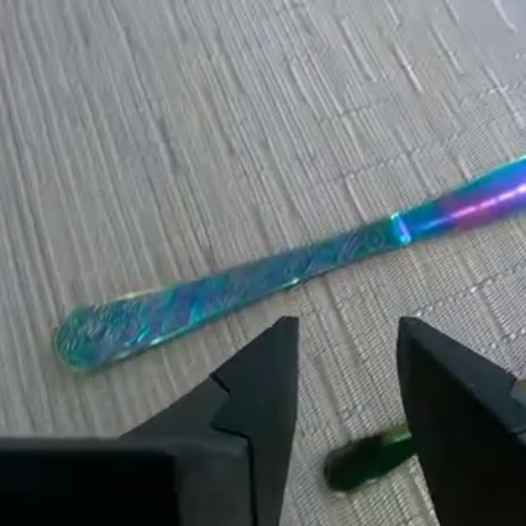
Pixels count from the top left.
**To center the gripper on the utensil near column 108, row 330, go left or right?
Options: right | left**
left

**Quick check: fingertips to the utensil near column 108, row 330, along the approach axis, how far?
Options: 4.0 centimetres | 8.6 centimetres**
4.0 centimetres

